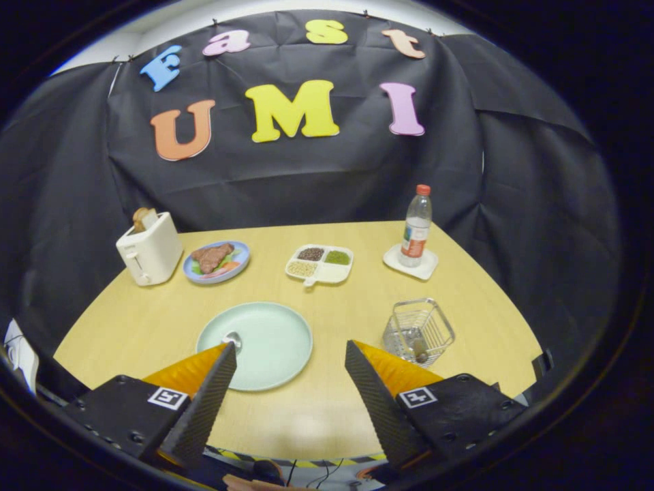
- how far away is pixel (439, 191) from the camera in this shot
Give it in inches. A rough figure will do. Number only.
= 37
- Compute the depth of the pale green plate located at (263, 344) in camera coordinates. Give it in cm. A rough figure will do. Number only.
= 34
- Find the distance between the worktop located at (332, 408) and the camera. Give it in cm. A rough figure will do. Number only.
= 23
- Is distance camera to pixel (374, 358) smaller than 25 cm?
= Yes
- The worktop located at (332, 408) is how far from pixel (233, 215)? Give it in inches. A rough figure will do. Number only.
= 36
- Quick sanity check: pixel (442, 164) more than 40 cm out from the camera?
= Yes
